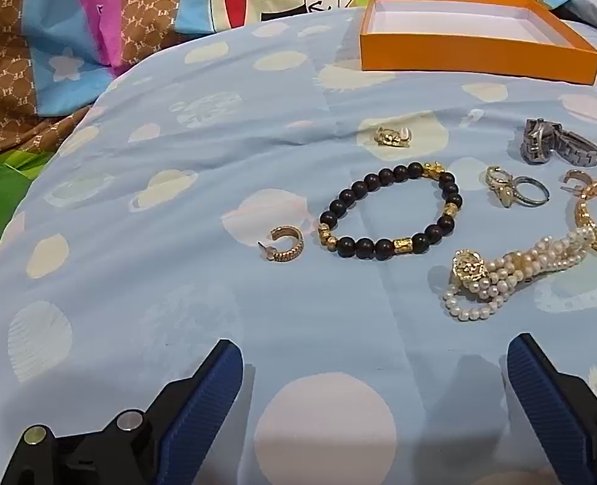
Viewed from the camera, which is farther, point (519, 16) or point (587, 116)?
point (519, 16)

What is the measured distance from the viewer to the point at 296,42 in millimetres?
357

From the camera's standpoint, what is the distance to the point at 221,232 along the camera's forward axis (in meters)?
0.185

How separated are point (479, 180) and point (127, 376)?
191 mm

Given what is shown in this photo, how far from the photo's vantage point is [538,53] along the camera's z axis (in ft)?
0.752

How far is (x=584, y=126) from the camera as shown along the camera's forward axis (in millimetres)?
192

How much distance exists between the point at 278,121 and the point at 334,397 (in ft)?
0.603

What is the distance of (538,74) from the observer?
0.241 metres

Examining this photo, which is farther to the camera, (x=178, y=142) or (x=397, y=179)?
(x=178, y=142)

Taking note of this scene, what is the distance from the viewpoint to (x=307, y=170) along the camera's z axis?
205 mm

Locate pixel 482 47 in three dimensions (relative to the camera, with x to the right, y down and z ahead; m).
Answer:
(0.137, -0.154, 0.241)

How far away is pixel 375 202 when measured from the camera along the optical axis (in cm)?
18.1

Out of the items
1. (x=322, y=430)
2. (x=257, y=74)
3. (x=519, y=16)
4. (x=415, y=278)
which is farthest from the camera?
(x=519, y=16)

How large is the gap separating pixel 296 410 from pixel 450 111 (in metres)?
0.191

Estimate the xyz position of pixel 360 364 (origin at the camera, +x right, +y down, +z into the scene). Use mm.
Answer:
(21, 43, 128)

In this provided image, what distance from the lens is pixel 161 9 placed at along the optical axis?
0.474 meters

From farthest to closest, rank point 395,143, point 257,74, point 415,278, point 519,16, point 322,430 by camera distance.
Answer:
point 519,16 → point 257,74 → point 395,143 → point 415,278 → point 322,430

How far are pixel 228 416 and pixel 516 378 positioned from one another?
0.098 m

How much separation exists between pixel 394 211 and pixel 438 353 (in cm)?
7.4

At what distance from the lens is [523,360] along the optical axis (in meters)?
0.092

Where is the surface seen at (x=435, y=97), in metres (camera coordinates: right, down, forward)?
(0.093, -0.102, 0.237)

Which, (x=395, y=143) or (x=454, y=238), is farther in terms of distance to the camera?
(x=395, y=143)

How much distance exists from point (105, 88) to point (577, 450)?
66.9 cm
